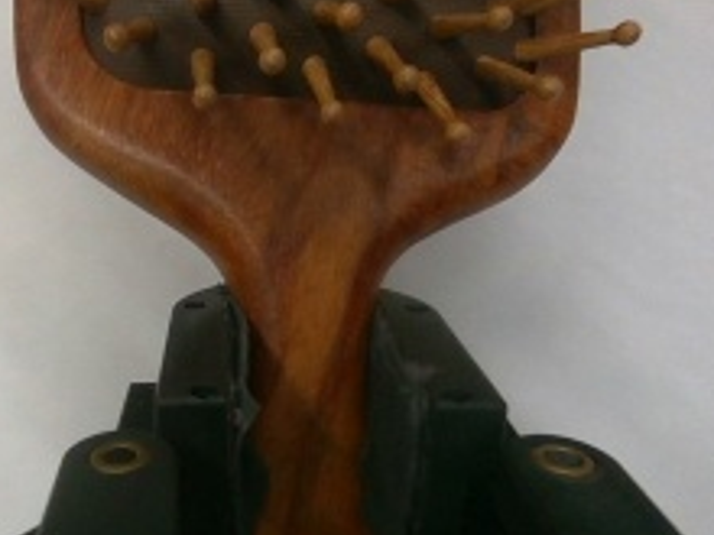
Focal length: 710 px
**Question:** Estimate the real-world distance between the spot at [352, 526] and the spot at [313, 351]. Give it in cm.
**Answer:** ~2.1 cm.

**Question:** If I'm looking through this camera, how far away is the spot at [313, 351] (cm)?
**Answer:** ~8.1 cm.

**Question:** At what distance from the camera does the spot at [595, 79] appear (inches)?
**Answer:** ~8.0 in.

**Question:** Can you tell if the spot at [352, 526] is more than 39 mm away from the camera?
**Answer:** Yep.

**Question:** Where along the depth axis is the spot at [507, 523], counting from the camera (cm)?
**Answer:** ~6.7 cm.

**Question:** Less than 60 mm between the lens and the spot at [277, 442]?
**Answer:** Nope.

